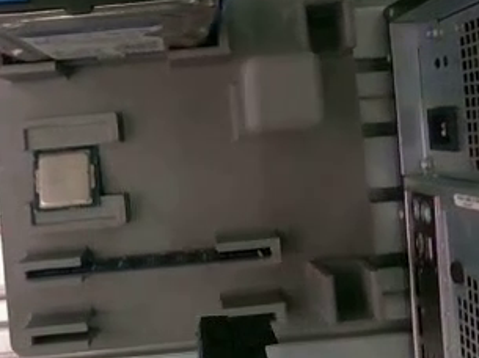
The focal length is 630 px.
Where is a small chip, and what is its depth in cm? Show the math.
Location: (63, 173)
Edge pixels: (36, 181), (95, 178)
Size in the image = √((95 − 36)² + (181 − 178)²) = 59 px
Real size ≈ 3.4 cm
Depth = focal length × real size ÷ size in the image = 630 × 3.4 ÷ 59 = 36.3 cm
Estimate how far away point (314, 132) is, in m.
0.372
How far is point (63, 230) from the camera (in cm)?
35.4
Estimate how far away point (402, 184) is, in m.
0.378
